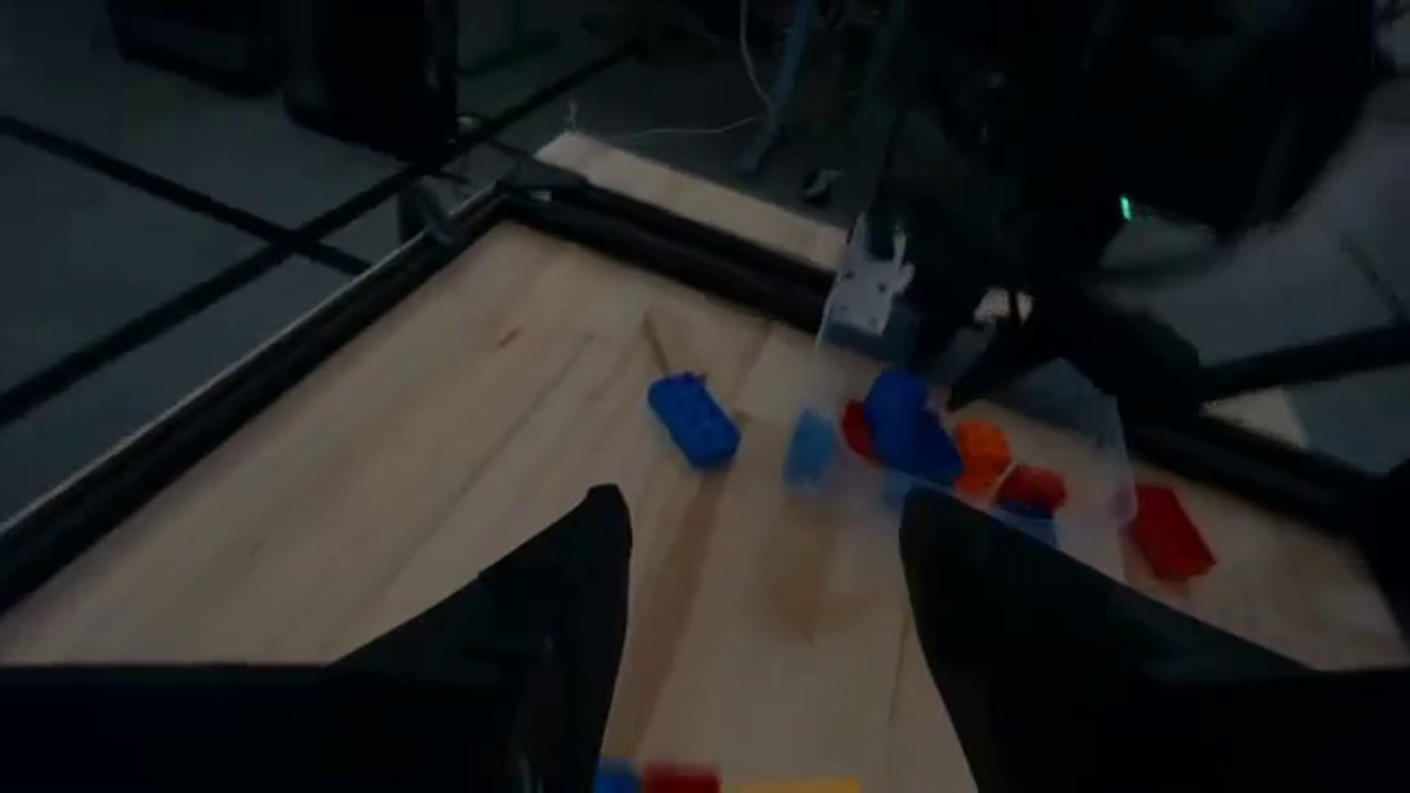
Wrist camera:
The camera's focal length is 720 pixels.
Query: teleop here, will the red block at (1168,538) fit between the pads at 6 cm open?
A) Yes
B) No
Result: A
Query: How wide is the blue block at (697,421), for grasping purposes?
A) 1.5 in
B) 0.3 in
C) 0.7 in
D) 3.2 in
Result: A
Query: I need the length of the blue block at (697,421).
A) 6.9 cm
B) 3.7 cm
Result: A
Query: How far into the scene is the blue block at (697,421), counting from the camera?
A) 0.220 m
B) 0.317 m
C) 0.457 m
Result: C
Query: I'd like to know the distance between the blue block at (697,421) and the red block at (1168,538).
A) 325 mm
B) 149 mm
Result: A
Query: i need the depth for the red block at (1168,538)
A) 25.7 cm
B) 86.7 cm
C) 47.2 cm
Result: C
